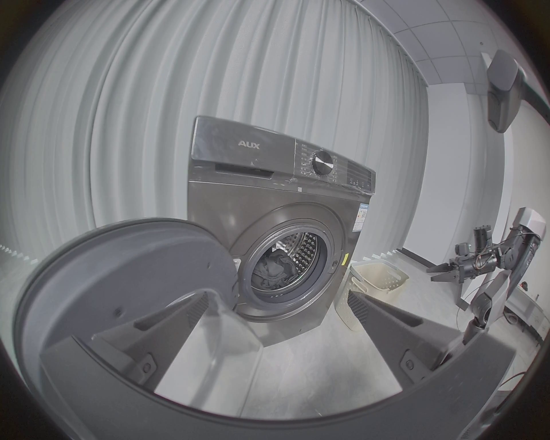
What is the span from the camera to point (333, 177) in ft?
1.25

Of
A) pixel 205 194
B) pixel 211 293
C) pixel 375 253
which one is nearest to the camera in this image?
pixel 211 293

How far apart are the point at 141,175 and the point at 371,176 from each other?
41.55 inches

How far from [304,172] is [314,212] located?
0.13 m

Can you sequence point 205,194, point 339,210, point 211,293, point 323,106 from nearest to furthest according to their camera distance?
point 211,293 < point 205,194 < point 339,210 < point 323,106

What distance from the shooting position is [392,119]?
1.02m

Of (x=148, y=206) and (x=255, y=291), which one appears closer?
(x=255, y=291)

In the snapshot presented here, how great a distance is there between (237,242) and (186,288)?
0.653 feet

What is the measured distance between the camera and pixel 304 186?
0.35 metres

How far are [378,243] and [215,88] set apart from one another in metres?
2.08

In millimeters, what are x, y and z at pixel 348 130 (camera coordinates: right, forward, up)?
(549, 921, 656)

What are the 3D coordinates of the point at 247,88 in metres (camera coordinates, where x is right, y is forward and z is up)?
(-0.135, 0.616, 0.684)

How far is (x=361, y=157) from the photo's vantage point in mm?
1039

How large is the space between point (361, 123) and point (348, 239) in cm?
100.3

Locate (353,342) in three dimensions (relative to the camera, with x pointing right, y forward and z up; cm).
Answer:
(43.7, 61.4, -67.8)

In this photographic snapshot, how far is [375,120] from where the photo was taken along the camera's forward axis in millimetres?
961

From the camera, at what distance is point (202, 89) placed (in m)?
0.54

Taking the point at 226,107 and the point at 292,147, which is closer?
the point at 292,147

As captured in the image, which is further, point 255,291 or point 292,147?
point 255,291

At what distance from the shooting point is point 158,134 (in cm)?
54.2

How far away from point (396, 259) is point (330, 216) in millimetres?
2043

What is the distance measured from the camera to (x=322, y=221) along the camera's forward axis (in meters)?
0.44

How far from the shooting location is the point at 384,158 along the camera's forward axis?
3.735 feet
